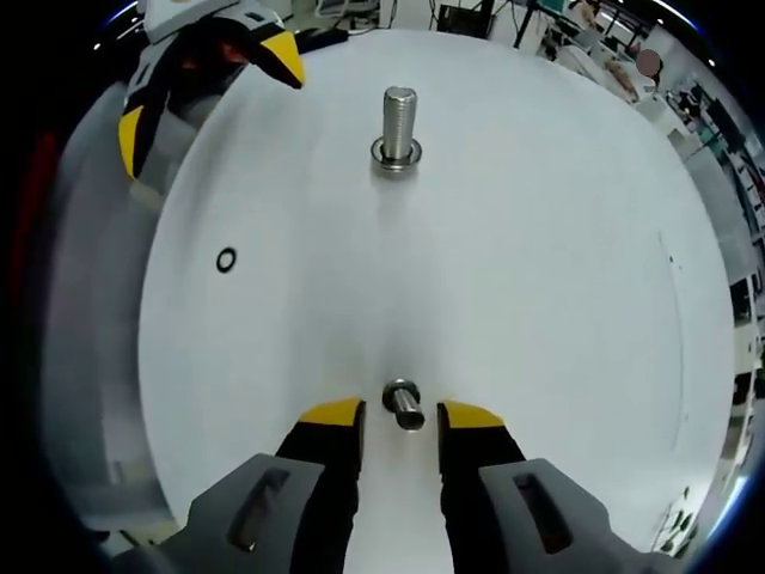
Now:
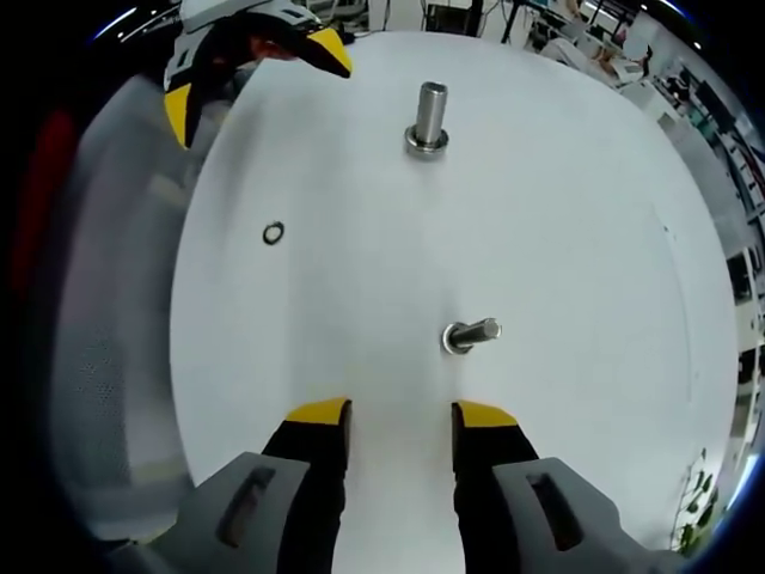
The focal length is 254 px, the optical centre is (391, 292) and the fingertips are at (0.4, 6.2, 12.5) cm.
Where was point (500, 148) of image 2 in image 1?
[487, 163]
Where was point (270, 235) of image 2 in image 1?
[223, 262]
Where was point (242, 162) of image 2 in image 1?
[209, 175]
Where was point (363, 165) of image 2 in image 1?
[324, 184]
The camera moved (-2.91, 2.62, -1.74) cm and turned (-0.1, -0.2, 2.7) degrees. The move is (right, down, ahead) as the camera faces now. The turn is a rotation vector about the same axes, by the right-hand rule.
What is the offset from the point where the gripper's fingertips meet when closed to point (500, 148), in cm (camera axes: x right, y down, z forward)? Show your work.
Same point in image 1: (487, 163)
Lens distortion: too large to triangulate
Estimated depth ≈ 19.7 cm
Right of the camera ≈ 10.3 cm
Down from the camera ≈ -13.6 cm
From the fingertips = (right, down, depth) - fingertips = (10.3, -13.6, 19.7) - (0.4, 6.2, 12.5) = (9.9, -19.8, 7.2) cm
Is that point where the fingertips would close? no
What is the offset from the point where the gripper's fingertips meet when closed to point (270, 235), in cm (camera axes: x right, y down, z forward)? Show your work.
Same point in image 1: (223, 262)
Lens distortion: too large to triangulate
Estimated depth ≈ 17.2 cm
Right of the camera ≈ -9.1 cm
Down from the camera ≈ -4.3 cm
From the fingertips = (right, down, depth) - fingertips = (-9.1, -4.3, 17.2) - (0.4, 6.2, 12.5) = (-9.5, -10.5, 4.7) cm
Is that point where the fingertips would close? no
